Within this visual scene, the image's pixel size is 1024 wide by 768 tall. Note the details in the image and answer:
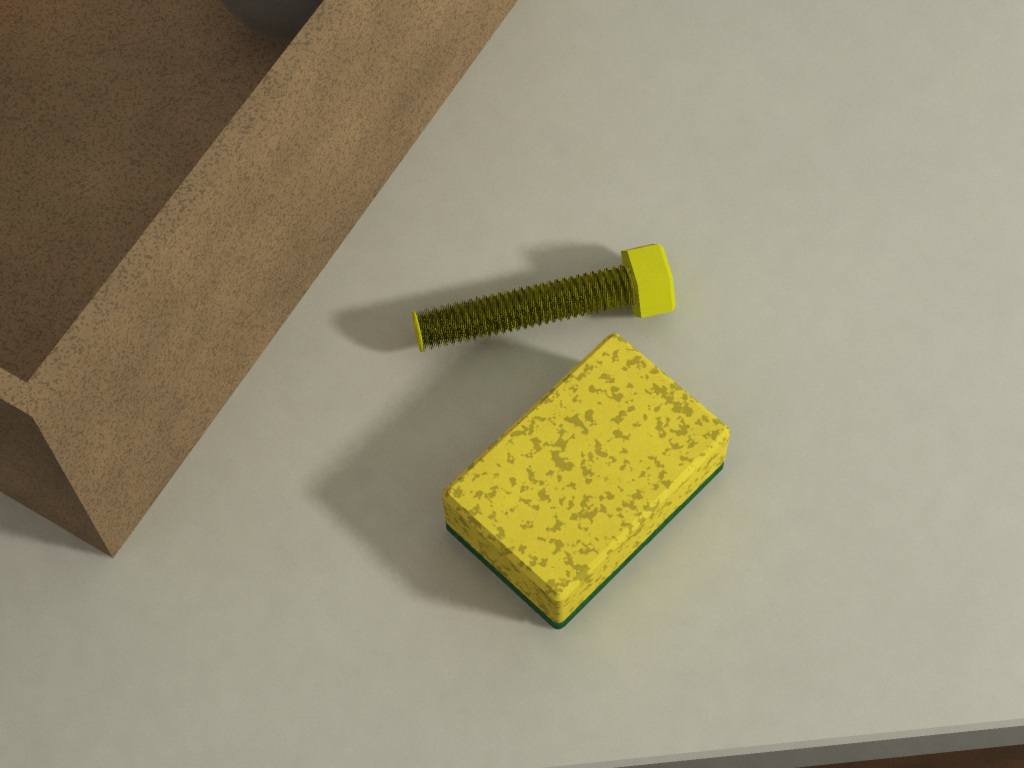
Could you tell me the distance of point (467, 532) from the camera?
670mm

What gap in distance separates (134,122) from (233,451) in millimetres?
146

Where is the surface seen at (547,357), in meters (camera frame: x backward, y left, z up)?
(-0.719, -0.013, 0.010)

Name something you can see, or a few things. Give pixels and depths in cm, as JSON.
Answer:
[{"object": "sponge", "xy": [585, 479], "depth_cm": 66.3}]

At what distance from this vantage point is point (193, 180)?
614mm

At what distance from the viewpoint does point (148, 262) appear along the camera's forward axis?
601mm

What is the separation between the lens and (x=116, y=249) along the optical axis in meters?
0.738

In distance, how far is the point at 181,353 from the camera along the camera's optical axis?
655mm

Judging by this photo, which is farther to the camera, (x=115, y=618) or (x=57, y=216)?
(x=57, y=216)

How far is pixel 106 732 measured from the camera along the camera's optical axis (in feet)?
2.168

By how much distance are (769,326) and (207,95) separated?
0.237 metres

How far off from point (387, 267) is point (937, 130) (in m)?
0.220

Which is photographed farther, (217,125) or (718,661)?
(217,125)

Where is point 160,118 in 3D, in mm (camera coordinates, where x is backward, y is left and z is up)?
(-763, 137, 103)

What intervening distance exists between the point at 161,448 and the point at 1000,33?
1.206ft

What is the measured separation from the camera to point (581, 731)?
2.160 ft

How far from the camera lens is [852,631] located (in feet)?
2.205
